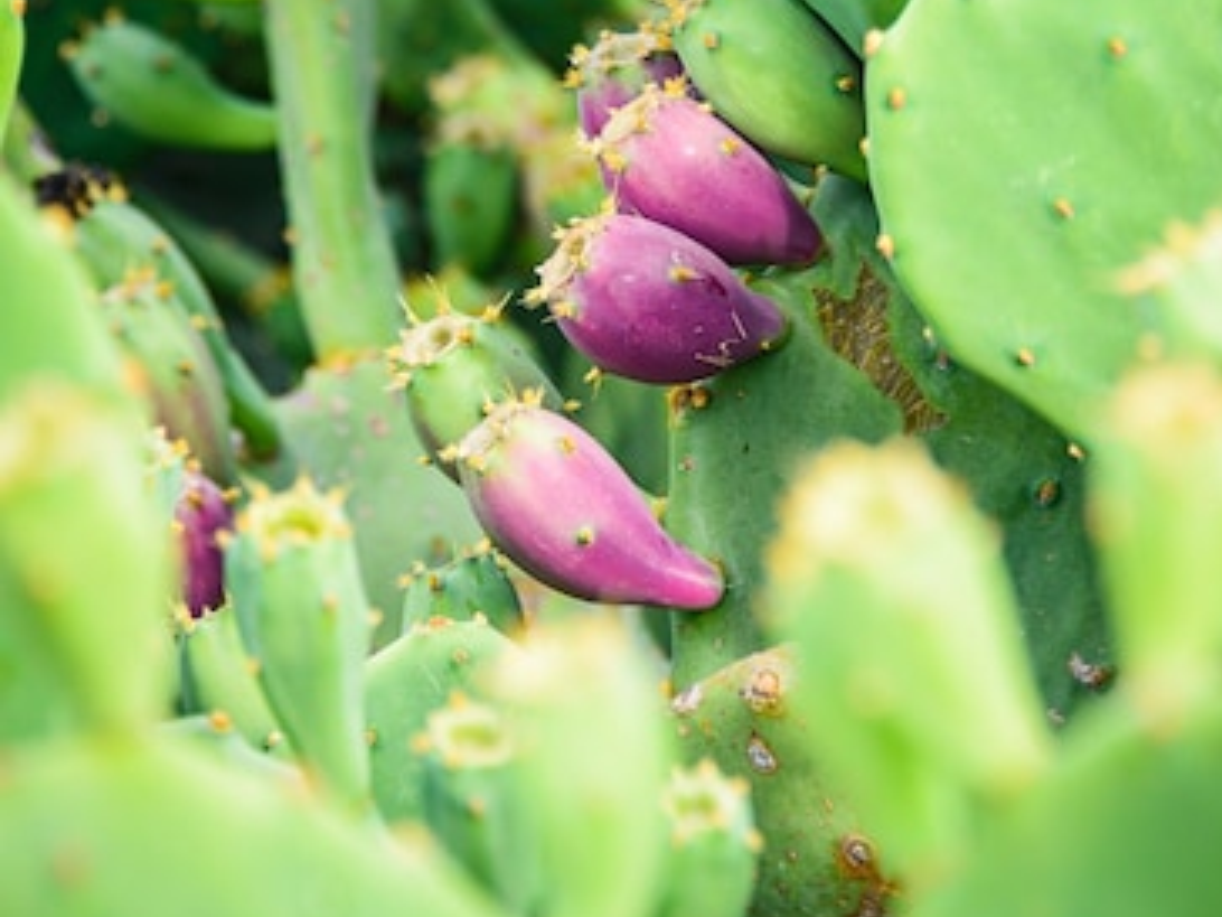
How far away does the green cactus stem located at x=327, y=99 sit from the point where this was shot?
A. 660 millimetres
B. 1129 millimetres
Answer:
B.
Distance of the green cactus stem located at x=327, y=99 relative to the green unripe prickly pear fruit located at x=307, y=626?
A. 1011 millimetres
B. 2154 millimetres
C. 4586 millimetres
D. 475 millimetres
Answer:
D.
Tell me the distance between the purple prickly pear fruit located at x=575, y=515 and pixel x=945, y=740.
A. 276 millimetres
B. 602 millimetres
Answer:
A.
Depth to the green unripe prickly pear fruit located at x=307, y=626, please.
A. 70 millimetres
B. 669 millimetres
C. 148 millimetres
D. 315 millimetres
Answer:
B.
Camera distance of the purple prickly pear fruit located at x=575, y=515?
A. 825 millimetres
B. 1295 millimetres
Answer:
A.
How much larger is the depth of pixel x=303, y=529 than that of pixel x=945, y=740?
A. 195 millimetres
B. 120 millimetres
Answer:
B.
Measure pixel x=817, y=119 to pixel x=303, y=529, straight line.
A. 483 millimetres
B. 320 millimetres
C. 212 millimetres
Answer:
C.
